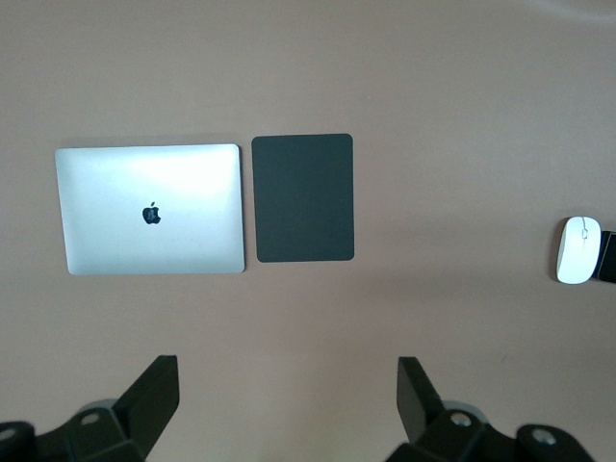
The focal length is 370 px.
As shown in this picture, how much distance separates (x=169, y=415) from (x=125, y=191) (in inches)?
21.83

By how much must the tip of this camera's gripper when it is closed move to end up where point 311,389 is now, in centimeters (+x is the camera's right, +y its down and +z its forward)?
(1.1, 21.4, 50.2)

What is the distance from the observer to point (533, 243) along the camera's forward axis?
626 millimetres

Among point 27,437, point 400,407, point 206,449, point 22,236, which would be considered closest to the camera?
point 27,437

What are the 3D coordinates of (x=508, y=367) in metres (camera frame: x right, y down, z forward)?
(0.351, 0.235, 0.657)

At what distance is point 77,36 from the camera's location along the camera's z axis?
1.927 ft

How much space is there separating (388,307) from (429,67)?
0.398 metres

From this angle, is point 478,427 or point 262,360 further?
point 262,360

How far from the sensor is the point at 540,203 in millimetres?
617

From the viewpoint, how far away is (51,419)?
679 millimetres

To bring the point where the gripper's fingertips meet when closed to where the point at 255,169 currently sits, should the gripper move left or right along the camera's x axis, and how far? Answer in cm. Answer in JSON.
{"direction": "left", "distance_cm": 8.1}

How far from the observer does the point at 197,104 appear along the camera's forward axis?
600mm

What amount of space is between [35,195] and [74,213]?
0.073 metres

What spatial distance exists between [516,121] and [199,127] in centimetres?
51.3

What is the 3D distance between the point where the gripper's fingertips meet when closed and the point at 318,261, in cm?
47.0

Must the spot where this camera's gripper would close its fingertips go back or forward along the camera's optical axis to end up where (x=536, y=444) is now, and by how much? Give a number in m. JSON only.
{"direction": "back", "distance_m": 0.071}

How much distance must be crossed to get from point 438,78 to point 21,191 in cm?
71.2

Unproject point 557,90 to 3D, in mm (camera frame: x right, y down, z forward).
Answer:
(395, -231, 591)

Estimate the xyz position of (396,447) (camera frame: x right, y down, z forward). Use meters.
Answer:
(0.156, 0.390, 0.681)

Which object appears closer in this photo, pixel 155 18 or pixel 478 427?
pixel 478 427

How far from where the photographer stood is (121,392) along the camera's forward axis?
0.671 meters

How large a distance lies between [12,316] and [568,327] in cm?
97.8

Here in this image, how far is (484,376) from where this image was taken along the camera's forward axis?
2.166 feet

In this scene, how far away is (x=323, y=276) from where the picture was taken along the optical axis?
0.637m

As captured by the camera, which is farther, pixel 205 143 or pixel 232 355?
pixel 232 355

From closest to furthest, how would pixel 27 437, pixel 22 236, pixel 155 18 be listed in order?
pixel 27 437
pixel 155 18
pixel 22 236

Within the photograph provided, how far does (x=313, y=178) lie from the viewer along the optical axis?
2.011ft
